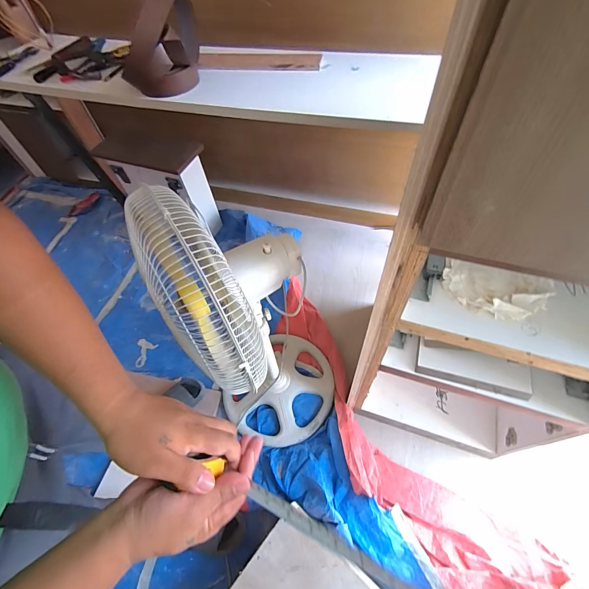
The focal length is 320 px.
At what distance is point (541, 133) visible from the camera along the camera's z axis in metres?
0.245

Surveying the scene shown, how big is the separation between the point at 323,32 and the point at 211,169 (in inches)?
33.31

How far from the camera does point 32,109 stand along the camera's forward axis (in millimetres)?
1583

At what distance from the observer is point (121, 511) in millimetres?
301

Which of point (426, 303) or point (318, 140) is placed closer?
point (426, 303)

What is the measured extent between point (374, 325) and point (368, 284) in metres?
0.862

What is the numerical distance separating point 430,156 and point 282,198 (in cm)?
140.3

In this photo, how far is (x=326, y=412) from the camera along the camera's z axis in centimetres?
111.3

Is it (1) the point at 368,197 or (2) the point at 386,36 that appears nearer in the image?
(2) the point at 386,36

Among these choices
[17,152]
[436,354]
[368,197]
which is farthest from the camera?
[17,152]

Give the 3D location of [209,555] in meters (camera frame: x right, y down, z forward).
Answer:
(-0.246, 0.757, 0.920)

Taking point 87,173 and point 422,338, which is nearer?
point 422,338

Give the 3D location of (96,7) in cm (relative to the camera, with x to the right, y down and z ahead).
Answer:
(-84.4, -122.3, 135.1)

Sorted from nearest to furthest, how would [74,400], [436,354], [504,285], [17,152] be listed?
1. [74,400]
2. [504,285]
3. [436,354]
4. [17,152]

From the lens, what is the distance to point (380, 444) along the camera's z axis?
1.114 m

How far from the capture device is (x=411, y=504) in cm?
96.5

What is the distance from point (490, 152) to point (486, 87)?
0.052 metres

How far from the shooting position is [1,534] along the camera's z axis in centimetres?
38.7

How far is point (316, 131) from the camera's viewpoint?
1.222 metres

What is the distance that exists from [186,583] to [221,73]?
157.1cm

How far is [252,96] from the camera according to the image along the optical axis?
3.479 feet

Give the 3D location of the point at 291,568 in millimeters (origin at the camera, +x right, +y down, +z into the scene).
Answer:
(-7, 661, 765)

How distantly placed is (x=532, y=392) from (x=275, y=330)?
0.866 meters
